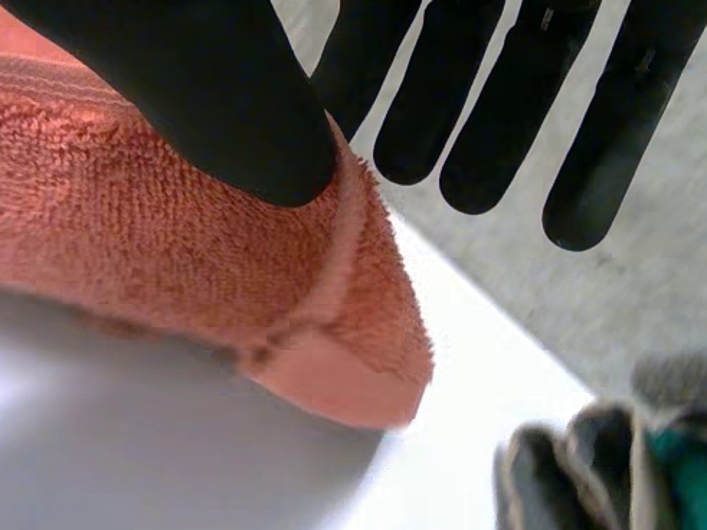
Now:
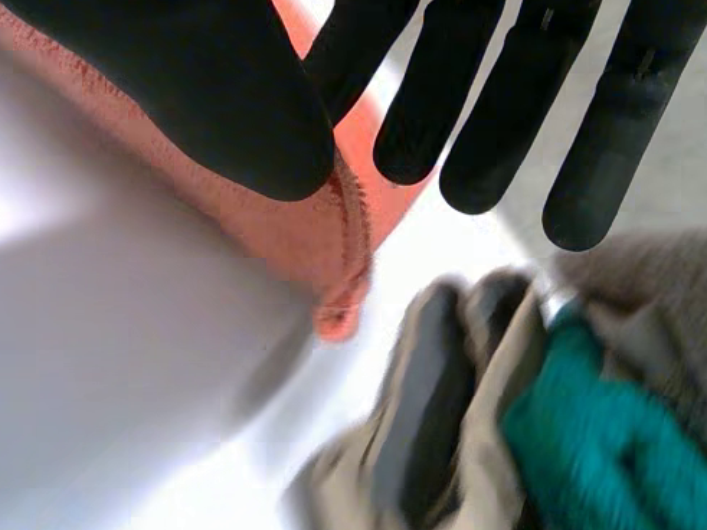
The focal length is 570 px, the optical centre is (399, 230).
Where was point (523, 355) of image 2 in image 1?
[657, 504]
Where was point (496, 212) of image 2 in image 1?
[529, 334]
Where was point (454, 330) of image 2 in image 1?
[554, 482]
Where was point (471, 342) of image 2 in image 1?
[585, 496]
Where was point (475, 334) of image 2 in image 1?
[593, 487]
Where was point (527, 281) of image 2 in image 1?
[625, 414]
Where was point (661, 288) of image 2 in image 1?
out of view
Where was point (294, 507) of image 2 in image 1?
out of view
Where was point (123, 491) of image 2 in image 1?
out of view
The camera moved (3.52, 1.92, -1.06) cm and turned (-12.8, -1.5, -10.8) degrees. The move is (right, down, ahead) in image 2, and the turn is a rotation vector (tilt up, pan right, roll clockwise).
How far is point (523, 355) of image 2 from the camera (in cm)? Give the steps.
Same point in image 1: (657, 504)
Lens distortion: small
Corrected for the turn = (657, 504) rotated by (12.8, 1.5, 10.8) degrees = (612, 403)
Disparity in x = 612 - 523 = 89 px
Pixels from centre = 612 - 399 = 213 px
Depth = (focal length * move right - pixels from centre * move ahead) / disparity = (570 * 3.52 - 213 * (-1.06)) / 89 = (2006.4 - (-225.78)) / 89 = 2232.18 / 89 = 25.1 cm
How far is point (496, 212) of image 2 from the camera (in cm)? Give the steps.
Same point in image 1: (529, 334)
Lens distortion: small
Corrected for the turn = (529, 334) rotated by (12.8, 1.5, 10.8) degrees = (532, 230)
Disparity in x = 532 - 496 = 36 px
Pixels from centre = 532 - 399 = 133 px
Depth = (focal length * move right - pixels from centre * move ahead) / disparity = (570 * 3.52 - 133 * (-1.06)) / 36 = (2006.4 - (-140.98)) / 36 = 2147.38 / 36 = 59.6 cm
